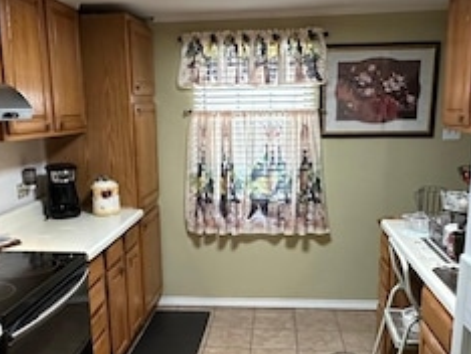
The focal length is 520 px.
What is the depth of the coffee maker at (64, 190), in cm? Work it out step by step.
Edges: (59, 162), (63, 219)
Real size ≈ 36.0 cm
Size in the image = √((63 − 59)² + (219 − 162)²) = 57 px
Depth = focal length × real size / size in the image = 520 × 36.0 / 57 = 328.4 cm
